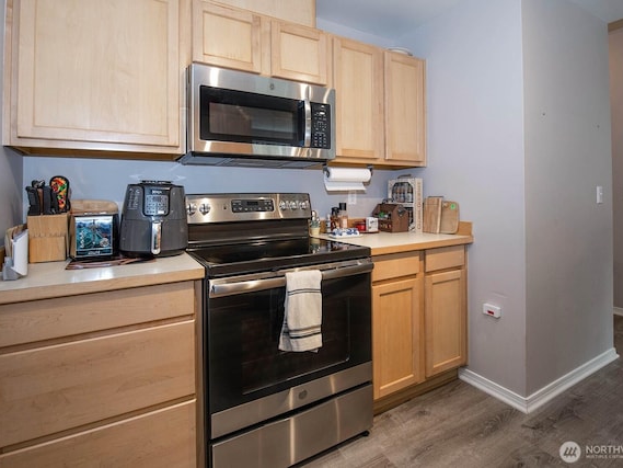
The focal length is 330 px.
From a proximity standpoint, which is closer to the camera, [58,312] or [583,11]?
[58,312]

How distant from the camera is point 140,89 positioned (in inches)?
57.1

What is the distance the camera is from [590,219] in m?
2.20

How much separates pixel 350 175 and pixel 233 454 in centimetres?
163

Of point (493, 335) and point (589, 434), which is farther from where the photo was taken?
point (493, 335)

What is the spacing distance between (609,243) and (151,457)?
3.00 meters

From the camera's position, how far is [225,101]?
5.16 feet

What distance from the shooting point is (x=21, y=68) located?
125cm

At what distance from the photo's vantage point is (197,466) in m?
1.26

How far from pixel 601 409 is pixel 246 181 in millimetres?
2354

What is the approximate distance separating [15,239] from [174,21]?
111 cm

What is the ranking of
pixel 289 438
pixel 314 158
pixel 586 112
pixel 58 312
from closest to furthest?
1. pixel 58 312
2. pixel 289 438
3. pixel 314 158
4. pixel 586 112

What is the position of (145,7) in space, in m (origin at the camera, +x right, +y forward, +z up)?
(-0.72, 1.44, 0.98)

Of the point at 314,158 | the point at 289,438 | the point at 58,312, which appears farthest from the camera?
the point at 314,158

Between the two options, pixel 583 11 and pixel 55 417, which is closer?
pixel 55 417

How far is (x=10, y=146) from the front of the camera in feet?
4.17

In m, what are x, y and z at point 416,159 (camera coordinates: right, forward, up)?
(0.72, 2.30, 0.51)

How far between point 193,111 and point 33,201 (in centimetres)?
74

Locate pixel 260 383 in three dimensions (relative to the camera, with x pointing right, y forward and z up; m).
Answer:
(-0.21, 1.34, -0.60)

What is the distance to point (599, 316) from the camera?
2.27 metres

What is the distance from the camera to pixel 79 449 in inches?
42.0

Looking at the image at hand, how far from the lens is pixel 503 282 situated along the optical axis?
1921 mm

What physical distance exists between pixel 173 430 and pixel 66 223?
92 cm
